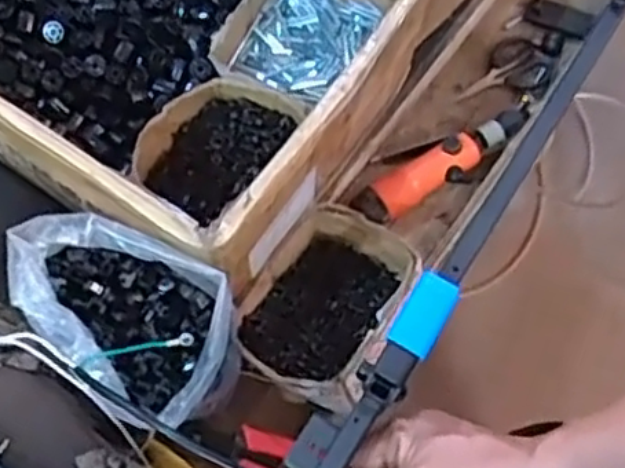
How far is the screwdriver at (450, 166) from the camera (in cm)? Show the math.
Edge pixels: (354, 209), (530, 116)
True span parallel to the image plane ~ 20.6 cm
Span in the image = sqrt((530 - 354)**2 + (209 - 116)**2) = 199 px
Focal length ~ 870 px
Distance from the camera = focal length * true span / span in the image = 870 * 20.6 / 199 = 90.1 cm
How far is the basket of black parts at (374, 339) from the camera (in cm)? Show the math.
Edge pixels: (371, 221), (284, 398)
True span parallel to the image plane ~ 17.9 cm
Span in the image = sqrt((371 - 284)**2 + (398 - 221)**2) = 197 px
Distance from the camera = focal length * true span / span in the image = 870 * 17.9 / 197 = 79.1 cm
